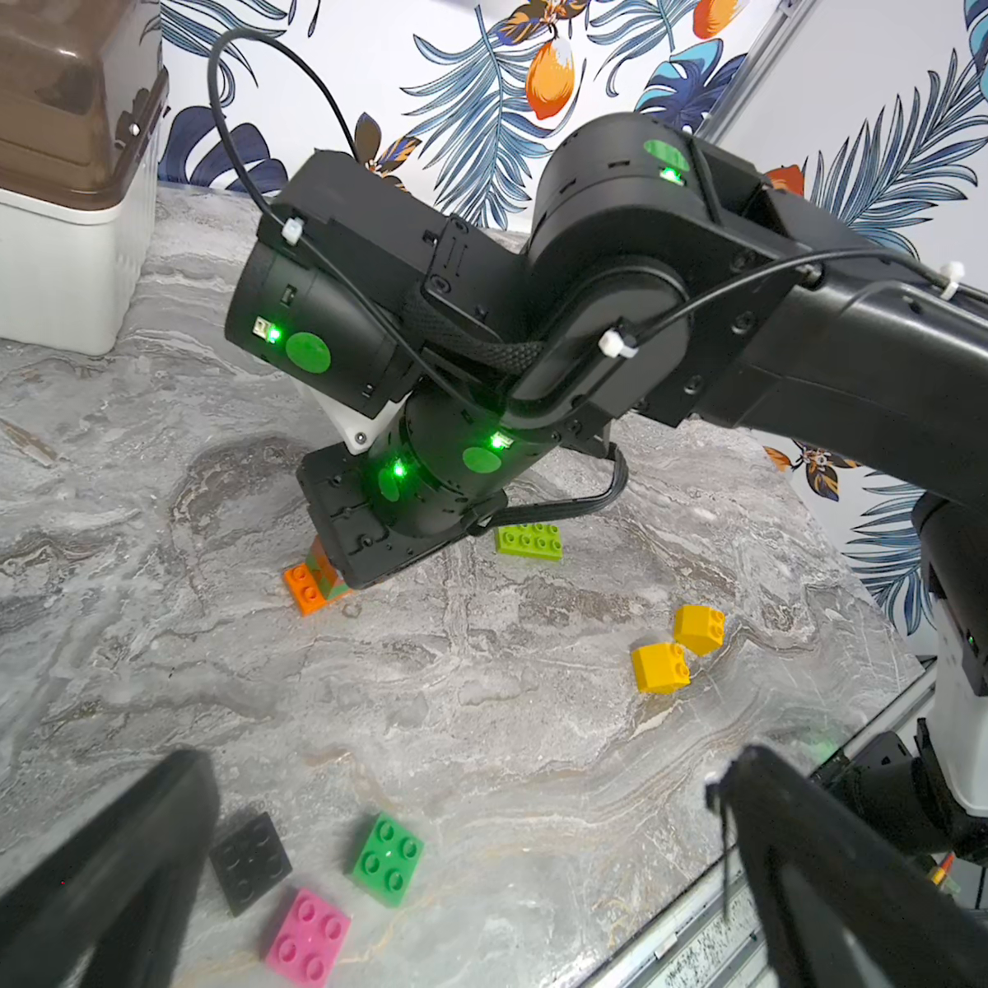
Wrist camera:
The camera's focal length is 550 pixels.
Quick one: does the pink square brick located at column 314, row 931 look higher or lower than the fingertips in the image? In the image, the pink square brick located at column 314, row 931 appears lower than the fingertips.
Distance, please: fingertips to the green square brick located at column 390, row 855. approx 27.4 centimetres
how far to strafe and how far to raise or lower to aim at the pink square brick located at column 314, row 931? Correction is 8.3 centimetres to the left and 24.1 centimetres down.
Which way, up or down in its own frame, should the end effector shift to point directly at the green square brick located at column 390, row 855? For pointing at the green square brick located at column 390, row 855, the required vertical shift in the gripper's frame is down.
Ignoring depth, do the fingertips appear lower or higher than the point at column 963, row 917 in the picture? The fingertips are higher in the picture.
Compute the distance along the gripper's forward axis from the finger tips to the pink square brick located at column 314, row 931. Still 9.1 centimetres.
